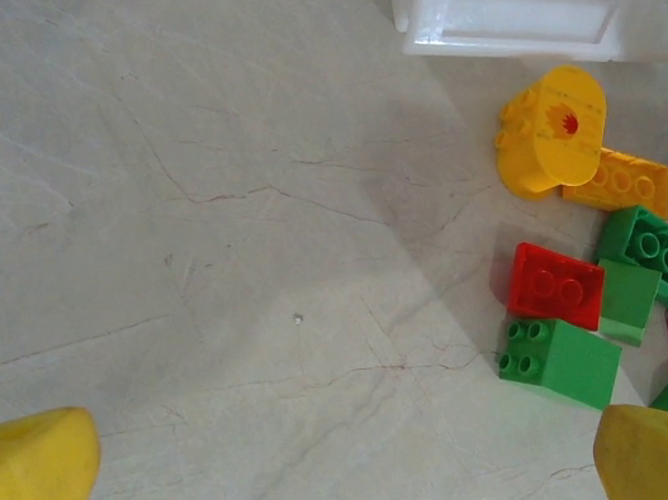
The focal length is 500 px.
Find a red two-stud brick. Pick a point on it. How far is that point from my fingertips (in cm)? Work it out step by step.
Where the fingertips would meet: pixel (345, 434), depth ≈ 9.3 cm
Red two-stud brick: pixel (555, 285), depth ≈ 23.7 cm
Ahead = object depth − fingertip depth = 23.7 − 9.3 = 14.4 cm
Right of the fingertips ≈ 10.2 cm
Down from the fingertips ≈ -1.6 cm
Straight-line distance = √(ahead² + right² + down²) = √(14.4² + 10.2² + (-1.6)²) = 17.7 cm
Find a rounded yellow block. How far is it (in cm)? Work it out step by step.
Location: (553, 124)
Opposite edges: (502, 126), (600, 138)
Apparent size = √((600 − 502)² + (138 − 126)²) = 99 px
Physical size ≈ 4.7 cm
Depth = focal length × physical size / apparent size = 500 × 4.7 / 99 = 23.7 cm
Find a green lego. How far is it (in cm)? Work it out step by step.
Location: (555, 355)
Opposite edges: (551, 389), (571, 325)
Apparent size = √((571 − 551)² + (389 − 325)²) = 67 px
Physical size ≈ 3.0 cm
Depth = focal length × physical size / apparent size = 500 × 3.0 / 67 = 22.4 cm
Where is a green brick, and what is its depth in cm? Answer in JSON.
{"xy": [631, 285], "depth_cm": 24.5}
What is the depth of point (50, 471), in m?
0.079
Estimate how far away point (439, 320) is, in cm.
24.0
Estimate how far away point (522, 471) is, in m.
0.240
